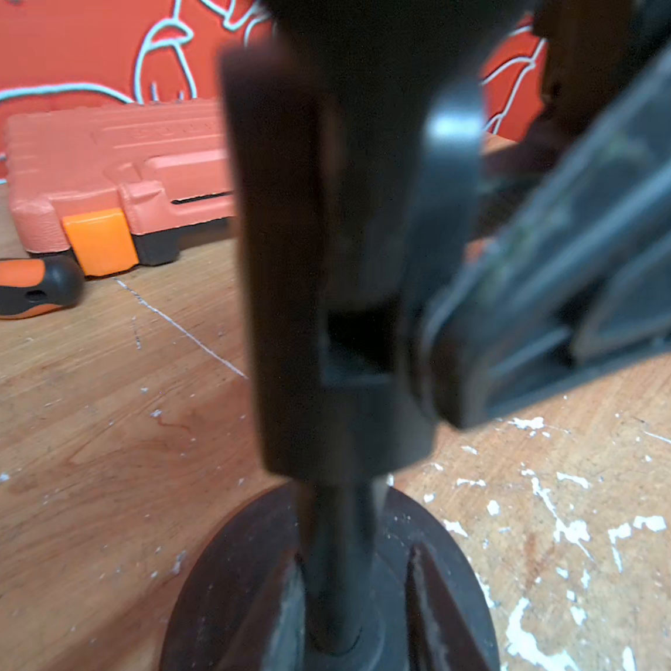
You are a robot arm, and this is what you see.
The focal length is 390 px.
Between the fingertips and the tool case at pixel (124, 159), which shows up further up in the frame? The tool case at pixel (124, 159)
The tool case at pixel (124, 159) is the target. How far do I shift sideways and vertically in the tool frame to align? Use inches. Left by 6.7 in and up by 2.7 in
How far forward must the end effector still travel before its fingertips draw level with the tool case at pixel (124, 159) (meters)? 0.256 m
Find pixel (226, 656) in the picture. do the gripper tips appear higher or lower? Higher
